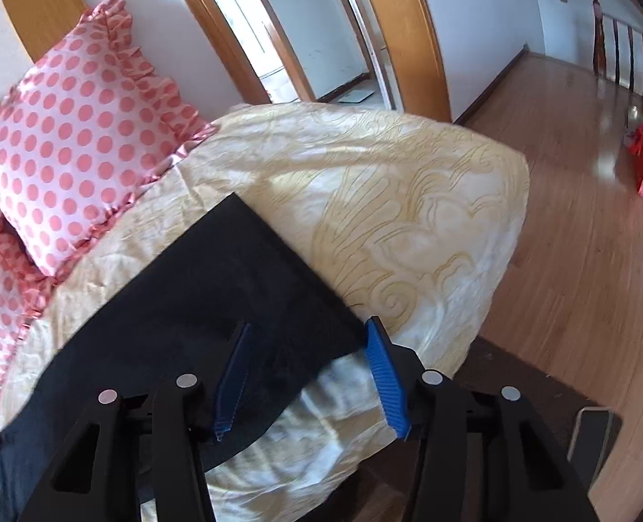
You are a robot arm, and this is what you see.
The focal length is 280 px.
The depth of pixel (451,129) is 176 mm.
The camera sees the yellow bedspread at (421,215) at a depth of 143 mm.
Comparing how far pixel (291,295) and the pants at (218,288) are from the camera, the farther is the pants at (218,288).
